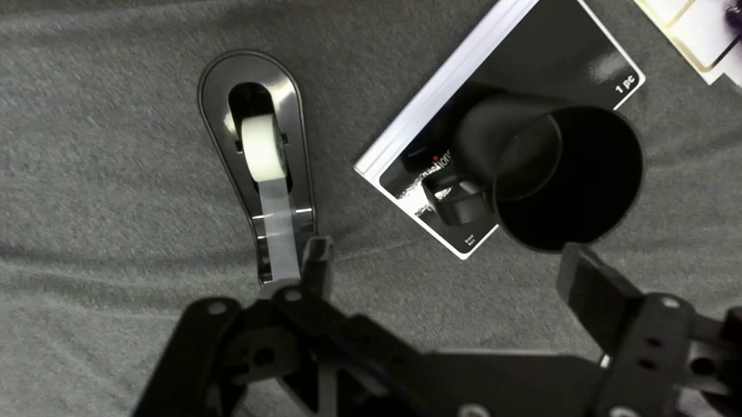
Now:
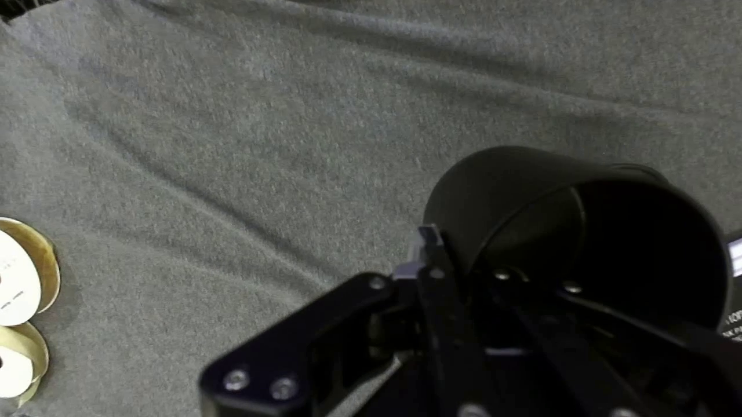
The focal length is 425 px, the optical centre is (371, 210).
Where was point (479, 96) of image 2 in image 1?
[118, 30]
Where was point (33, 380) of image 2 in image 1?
out of view
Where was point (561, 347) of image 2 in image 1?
on the gripper
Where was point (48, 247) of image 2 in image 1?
out of view
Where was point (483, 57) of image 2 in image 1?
out of view
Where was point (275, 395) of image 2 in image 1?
on the gripper
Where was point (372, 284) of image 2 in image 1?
on the gripper
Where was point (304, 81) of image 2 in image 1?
out of view
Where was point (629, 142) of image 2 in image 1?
[282, 27]
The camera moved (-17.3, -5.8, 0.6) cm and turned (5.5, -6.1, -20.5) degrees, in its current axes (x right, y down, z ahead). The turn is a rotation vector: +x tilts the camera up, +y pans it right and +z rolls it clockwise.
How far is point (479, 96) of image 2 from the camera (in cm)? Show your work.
Match in image 1: (118, 30)
Lens distortion: small
With the camera's turn undone = (118, 30) rotated by (-5.5, 6.1, 20.5) degrees = (248, 21)
Shift in x = 248 - 479 = -231 px
Pixels from centre = 248 - 371 = -123 px
Depth = (focal length × move right - pixels from centre × move ahead) / shift = (425 × (-17.3) - (-123) × 0.6) / (-231) = (-7352.5 - (-73.8)) / (-231) = -7278.7 / (-231) = 31.5 cm
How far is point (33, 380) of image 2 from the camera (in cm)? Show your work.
Match in image 1: out of view, so can't triangulate
Estimated depth ≈ 42.4 cm
